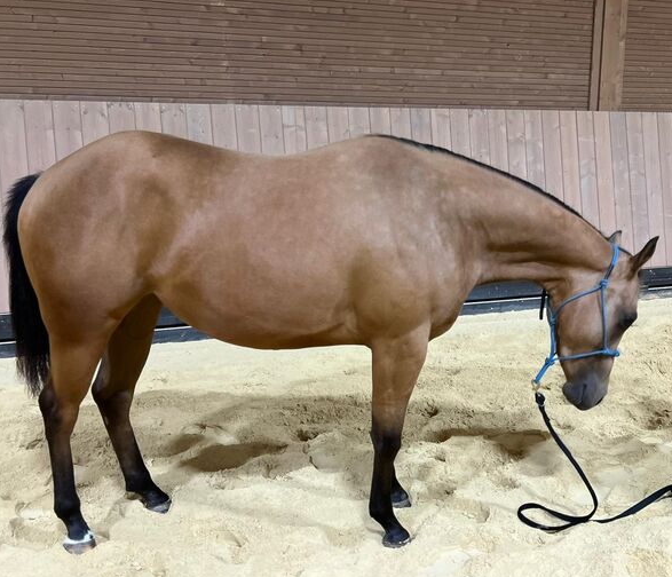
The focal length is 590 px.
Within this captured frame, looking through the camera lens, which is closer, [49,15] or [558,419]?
[558,419]

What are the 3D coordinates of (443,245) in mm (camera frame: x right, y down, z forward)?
(348, -139, 1907)

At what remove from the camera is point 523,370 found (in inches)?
136

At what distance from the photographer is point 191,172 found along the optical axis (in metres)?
1.94

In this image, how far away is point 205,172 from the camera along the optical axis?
1.95m

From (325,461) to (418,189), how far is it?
123 cm

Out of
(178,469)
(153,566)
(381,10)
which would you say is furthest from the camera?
(381,10)

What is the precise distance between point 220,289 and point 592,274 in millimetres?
1280

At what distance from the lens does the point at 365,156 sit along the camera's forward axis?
1975 mm

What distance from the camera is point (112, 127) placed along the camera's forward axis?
4.37 meters

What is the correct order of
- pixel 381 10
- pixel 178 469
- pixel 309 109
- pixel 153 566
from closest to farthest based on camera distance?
pixel 153 566, pixel 178 469, pixel 309 109, pixel 381 10

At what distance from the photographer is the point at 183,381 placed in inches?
136

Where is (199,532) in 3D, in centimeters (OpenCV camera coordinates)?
(-46, 83, 197)

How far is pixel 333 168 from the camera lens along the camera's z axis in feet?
6.42

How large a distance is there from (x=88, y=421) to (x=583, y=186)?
457 centimetres

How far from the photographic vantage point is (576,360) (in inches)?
82.4

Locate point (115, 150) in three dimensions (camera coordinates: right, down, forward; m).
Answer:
(-0.73, -0.45, 1.94)

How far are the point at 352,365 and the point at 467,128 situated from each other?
103 inches

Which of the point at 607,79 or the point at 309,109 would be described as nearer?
the point at 309,109

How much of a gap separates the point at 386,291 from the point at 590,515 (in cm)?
98

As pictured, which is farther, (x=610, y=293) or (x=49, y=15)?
(x=49, y=15)

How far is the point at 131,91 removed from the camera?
543 centimetres

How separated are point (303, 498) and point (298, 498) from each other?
0.07 feet
